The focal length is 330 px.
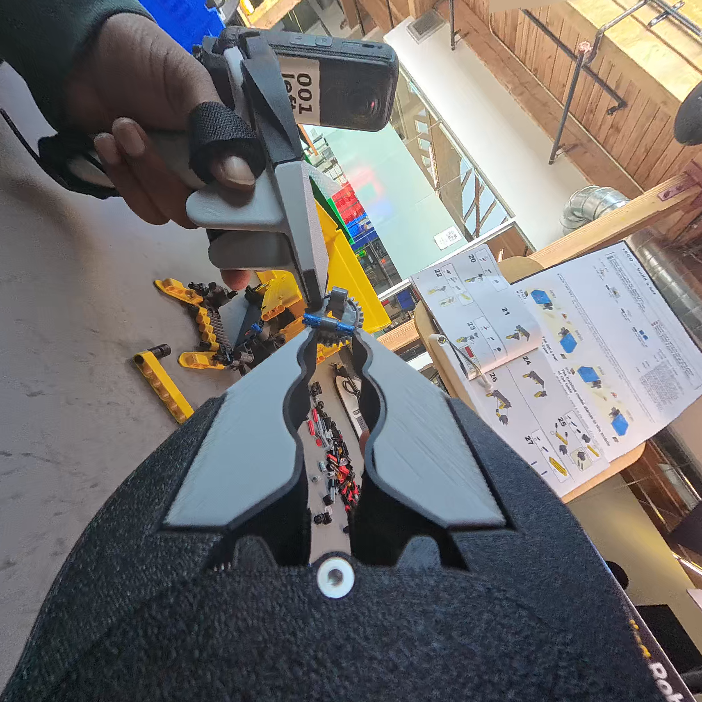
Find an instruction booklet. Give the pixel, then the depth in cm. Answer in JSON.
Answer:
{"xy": [542, 354], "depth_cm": 49.1}

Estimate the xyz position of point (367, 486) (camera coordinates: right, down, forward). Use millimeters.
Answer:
(3, 31, 74)

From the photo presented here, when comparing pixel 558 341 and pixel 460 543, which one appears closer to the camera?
pixel 460 543

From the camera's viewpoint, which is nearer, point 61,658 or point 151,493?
point 61,658

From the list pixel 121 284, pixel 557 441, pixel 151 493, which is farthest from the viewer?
pixel 557 441

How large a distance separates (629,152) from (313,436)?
4.67 m

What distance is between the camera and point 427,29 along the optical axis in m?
4.83

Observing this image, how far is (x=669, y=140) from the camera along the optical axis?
3.04 metres

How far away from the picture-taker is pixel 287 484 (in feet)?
0.22

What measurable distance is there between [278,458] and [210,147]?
5.75 inches

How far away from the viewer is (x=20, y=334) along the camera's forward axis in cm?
13.7

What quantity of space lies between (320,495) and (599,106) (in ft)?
15.75

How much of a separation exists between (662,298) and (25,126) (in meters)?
0.84

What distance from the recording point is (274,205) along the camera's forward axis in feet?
0.52

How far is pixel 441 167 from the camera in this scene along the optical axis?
487.3 cm

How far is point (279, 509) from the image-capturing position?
66mm

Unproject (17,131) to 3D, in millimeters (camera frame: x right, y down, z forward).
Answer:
(-186, -121, 181)

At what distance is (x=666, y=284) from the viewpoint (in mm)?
2729

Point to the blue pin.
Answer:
(315,320)
